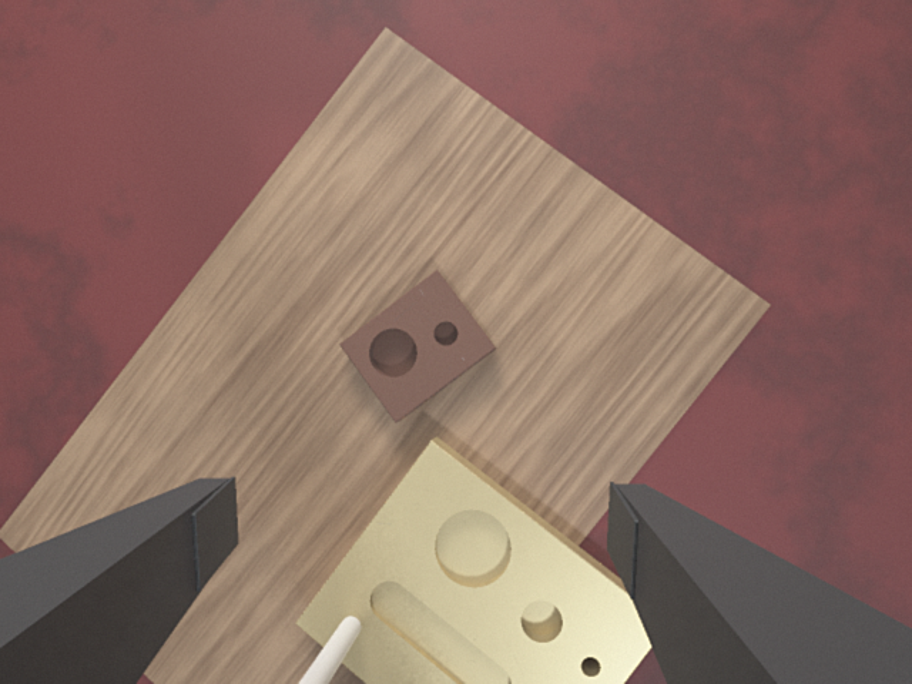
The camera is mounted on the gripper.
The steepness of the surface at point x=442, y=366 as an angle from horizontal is 0°.
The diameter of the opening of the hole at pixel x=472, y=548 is 3.7 centimetres.
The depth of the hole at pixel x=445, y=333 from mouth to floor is 0.6 centimetres.
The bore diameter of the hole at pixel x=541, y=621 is 2.0 centimetres.
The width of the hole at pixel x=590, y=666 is 0.9 centimetres.
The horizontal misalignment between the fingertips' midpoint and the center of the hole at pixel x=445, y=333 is 5.4 centimetres.
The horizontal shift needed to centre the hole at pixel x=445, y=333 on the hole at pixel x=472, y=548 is 10.6 centimetres.
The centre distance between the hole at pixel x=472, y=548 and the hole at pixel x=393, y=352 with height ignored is 10.4 centimetres.
